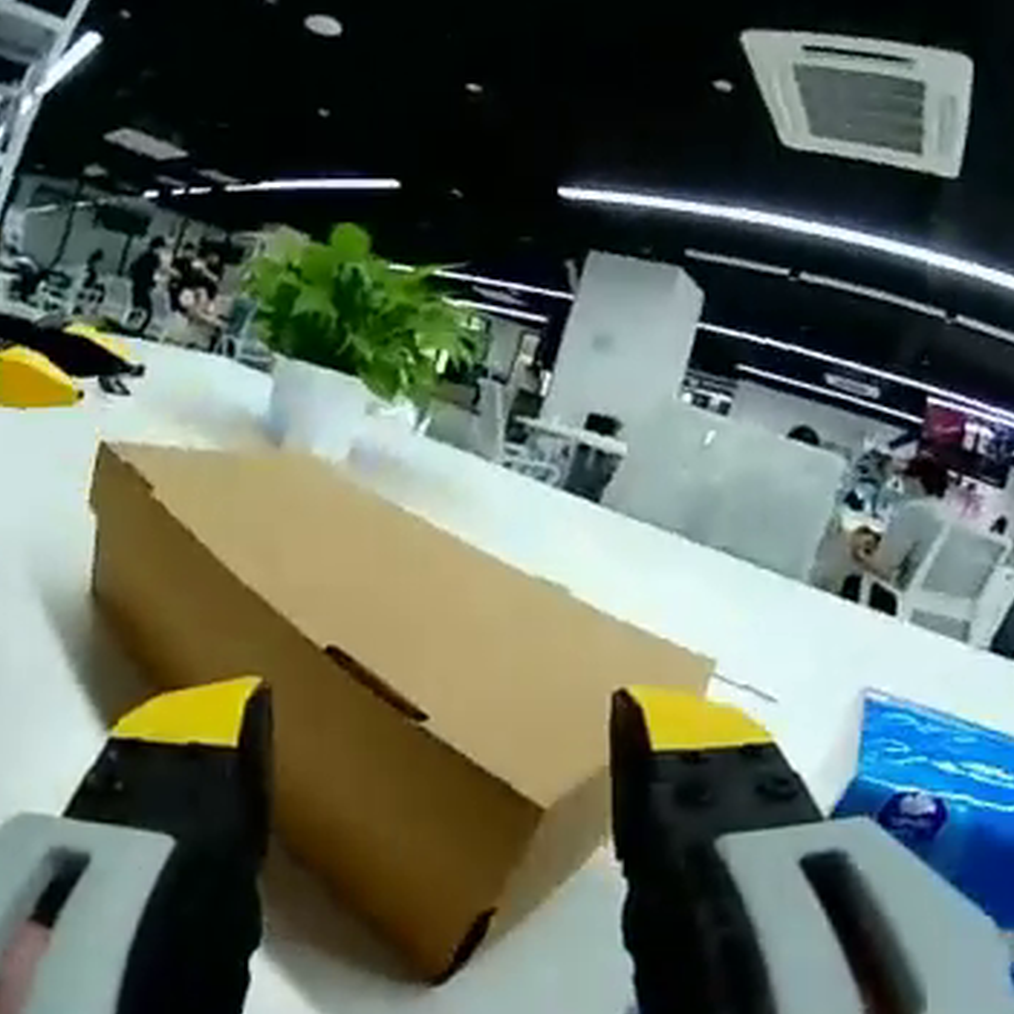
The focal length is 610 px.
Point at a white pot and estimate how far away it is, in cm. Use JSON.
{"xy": [319, 405], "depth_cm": 86.8}
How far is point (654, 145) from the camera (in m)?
3.29
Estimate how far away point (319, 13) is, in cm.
286.8
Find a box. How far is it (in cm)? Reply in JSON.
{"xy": [440, 680], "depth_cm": 17.3}
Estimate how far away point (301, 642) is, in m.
0.18
